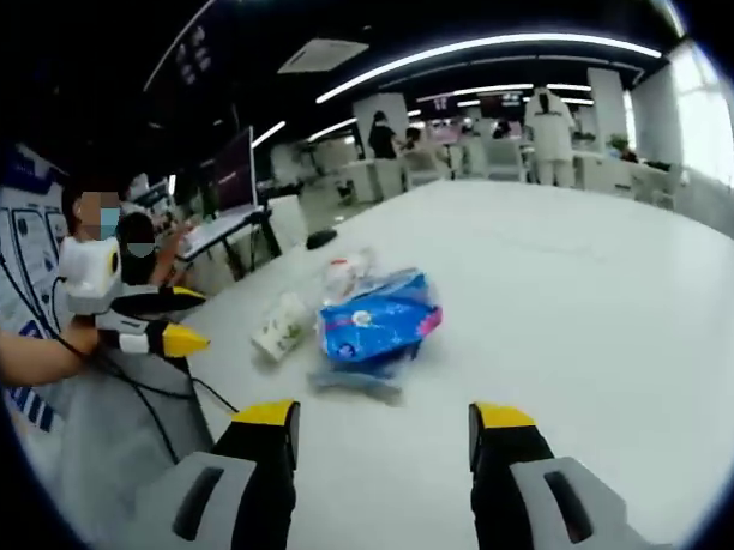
The Euclidean distance from point (364, 242) to the blue packet @ (378, 320) measures 377 millimetres.
When the blue packet @ (378, 320) and point (462, 237) are compared by camera distance, the farther is point (462, 237).
Point (414, 183) is at a depth of 2868 millimetres.
